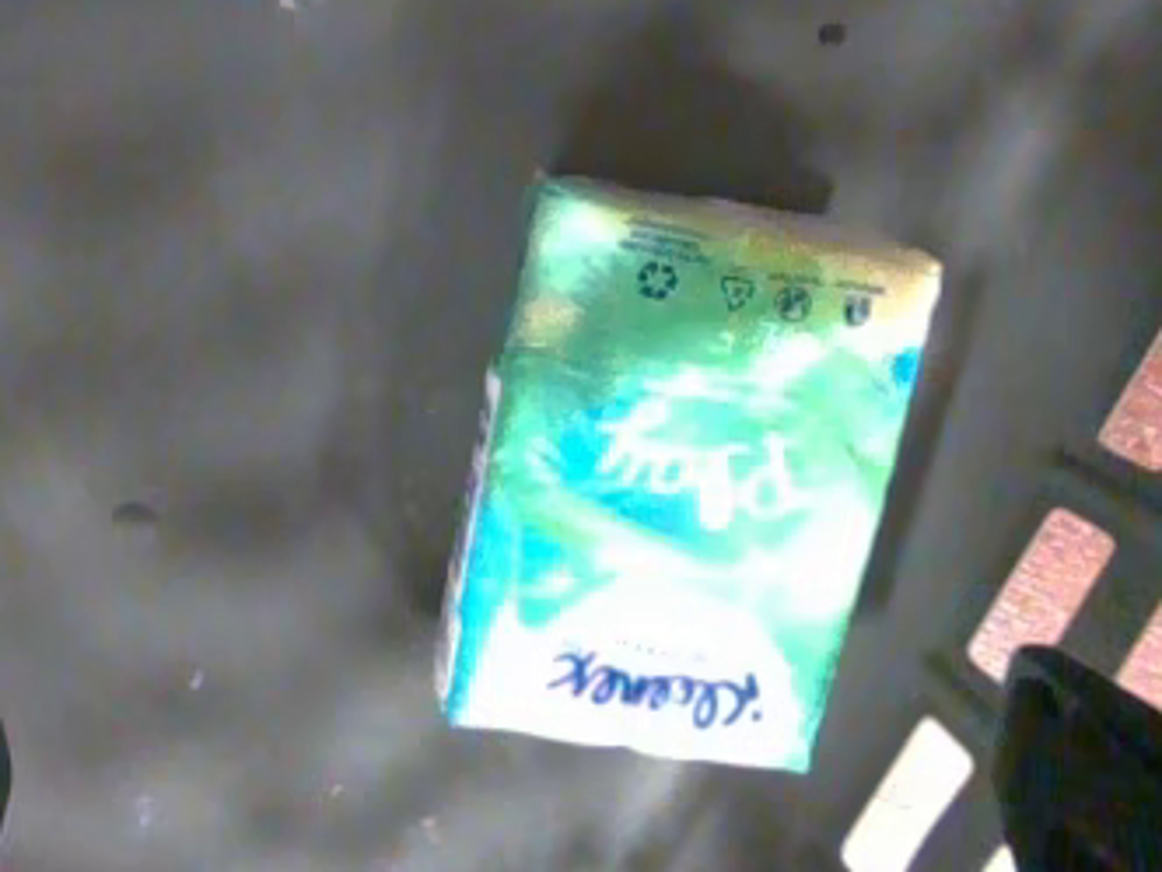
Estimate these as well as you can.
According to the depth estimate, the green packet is 14.1 centimetres from the camera.
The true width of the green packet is 5.2 centimetres.
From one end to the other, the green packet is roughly 7.3 centimetres.
